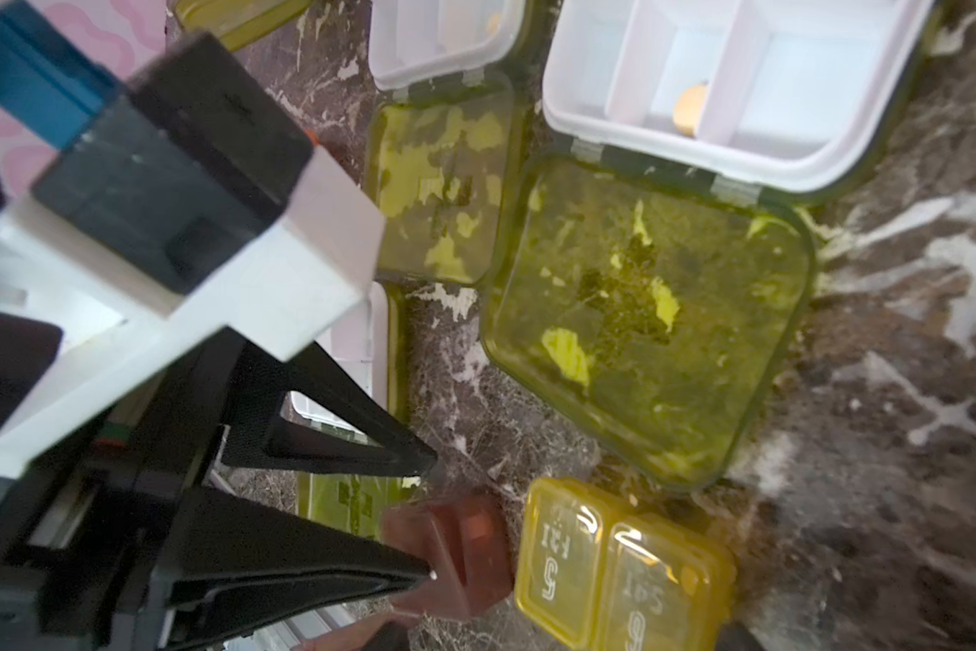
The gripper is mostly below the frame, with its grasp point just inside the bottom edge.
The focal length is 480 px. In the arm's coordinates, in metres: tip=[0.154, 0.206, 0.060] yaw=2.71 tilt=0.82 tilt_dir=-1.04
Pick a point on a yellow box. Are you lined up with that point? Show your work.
Yellow box: at (619, 598)
Going straight down, the gripper lands at: (643, 591)
Gap right in the image ≈ -0.007 m
Gap up in the image ≈ -0.003 m
Image right, in the arm's axes = (cos(yaw), sin(yaw)) = (cos(2.71), sin(2.71)) = (-0.908, 0.418)
Image up, in the arm's axes = (-sin(yaw), cos(yaw)) = (-0.418, -0.908)
Move = gap right × image right + gap up × image up = -0.007 × (-0.908, 0.418) + (-0.003) × (-0.418, -0.908) = (0.008, 0.000) m
Goal = tip + move = (0.154, 0.206) + (0.008, 0.000) = (0.162, 0.206) m
Distance to move = √(0.008² + 0.000²) = 0.008 m
Lined up (within 0.02 m)? 0.008 < 0.02, so yes
